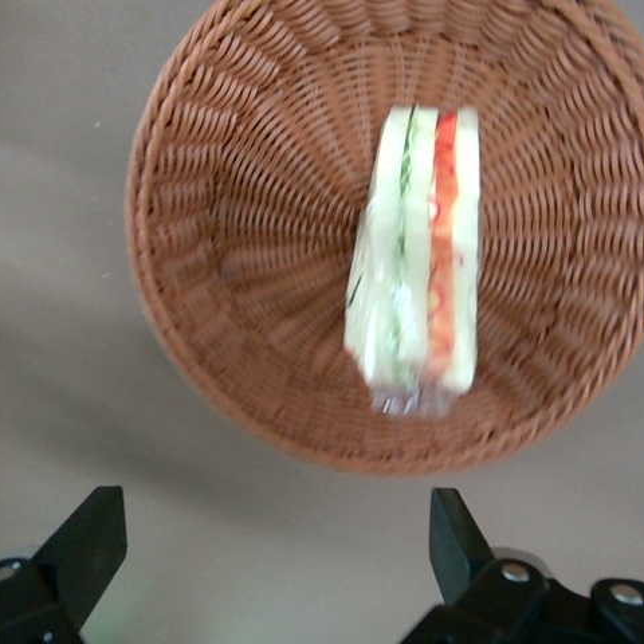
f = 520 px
Operator: How far do you have to raise or lower the gripper, in its own frame, to point straight at the round reddish-brown wicker basket @ 270,103?
(A) 0.157 m up (B) 0.157 m down
Robot: (A)
Operator: How far ahead, along the approach direction, is the round reddish-brown wicker basket @ 270,103 from the gripper fingers?
(A) 0.165 m (B) 0.112 m
Robot: (A)
Operator: Which direction and how far sideways to align the fingertips with the round reddish-brown wicker basket @ 270,103, in m?
Robot: 0.016 m left
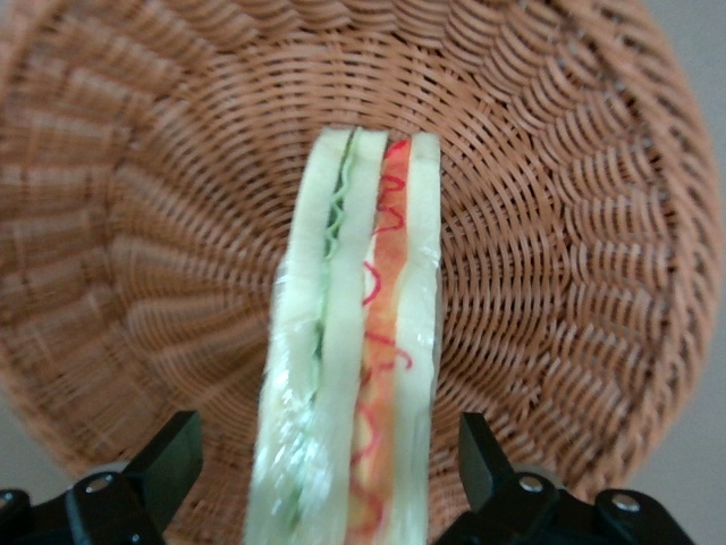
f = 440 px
Operator: How far do you have to raise or lower the gripper, in its own frame, to point straight at the round reddish-brown wicker basket @ 162,119?
(A) 0.115 m down (B) 0.115 m up
Robot: (B)
Operator: How far ahead, along the approach direction, is the round reddish-brown wicker basket @ 162,119 from the gripper fingers?
(A) 0.048 m (B) 0.094 m
Robot: (A)
Operator: Which direction and how far sideways to align the fingertips with the round reddish-brown wicker basket @ 162,119?
(A) 0.076 m right (B) 0.076 m left
Robot: (B)
